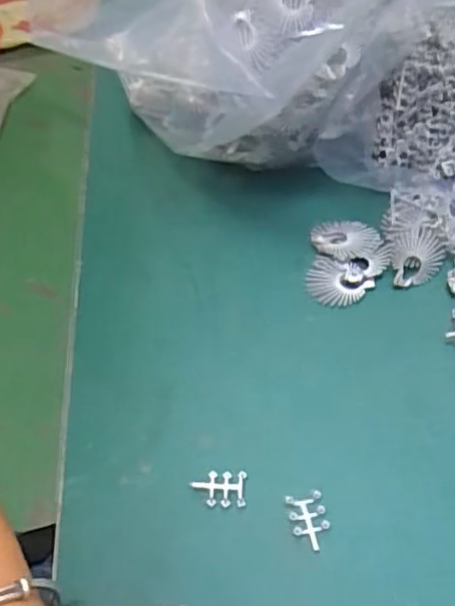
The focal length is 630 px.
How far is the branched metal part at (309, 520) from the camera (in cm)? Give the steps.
Edges: (302, 497), (318, 551)
Real size ≈ 3.0 cm
Apparent size = √((318 − 302)² + (551 − 497)²) = 56 px
Depth = focal length × real size / apparent size = 630 × 3.0 / 56 = 33.8 cm
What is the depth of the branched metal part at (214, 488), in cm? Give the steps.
Edges: (189, 486), (244, 486)
Real size ≈ 3.0 cm
Apparent size = 244 − 189 = 55 px
Depth = focal length × real size / apparent size = 630 × 3.0 / 55 = 34.4 cm
